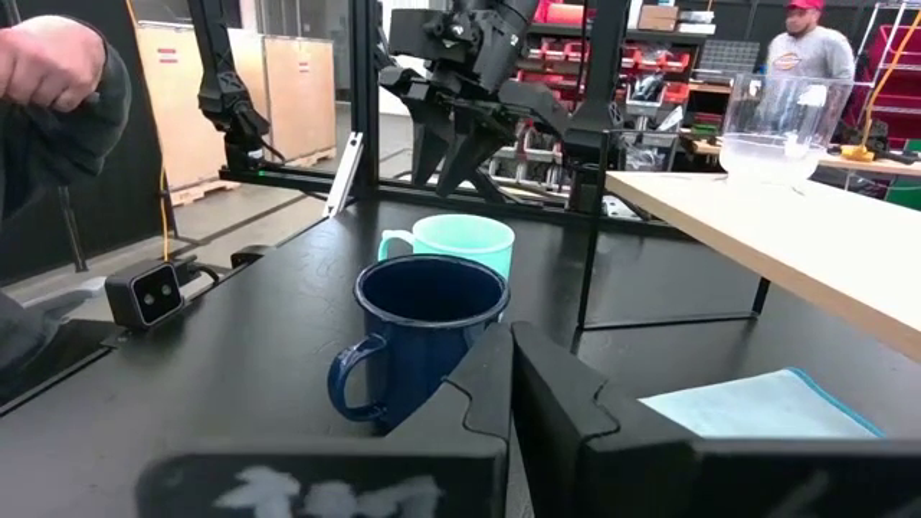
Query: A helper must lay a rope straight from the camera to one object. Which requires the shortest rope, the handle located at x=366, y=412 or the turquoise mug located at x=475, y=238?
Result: the handle
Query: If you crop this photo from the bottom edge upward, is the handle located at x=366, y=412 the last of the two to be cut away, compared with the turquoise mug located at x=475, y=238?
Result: no
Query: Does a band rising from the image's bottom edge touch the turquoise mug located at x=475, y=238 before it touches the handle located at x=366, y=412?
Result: no
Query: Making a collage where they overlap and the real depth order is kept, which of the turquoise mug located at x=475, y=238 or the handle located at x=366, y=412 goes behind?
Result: the turquoise mug
